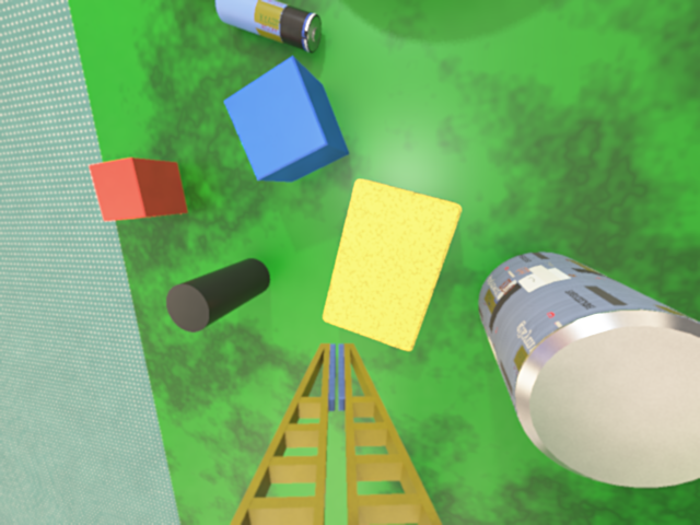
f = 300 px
What's the length of the vector from the sponge at 389,261 to the can at 596,371 (m)?
0.113 m.
depth of the cube at 287,124
Use m.
0.175 m.
How far from the camera would you say point 254,267 is (m)?
0.246 m.
From the camera, how far is the sponge at 389,261 (m)?
0.193 m.
Ranking the can at 596,371 and the cylinder at 216,294 by distance from the camera, which comes out farther?
The cylinder.
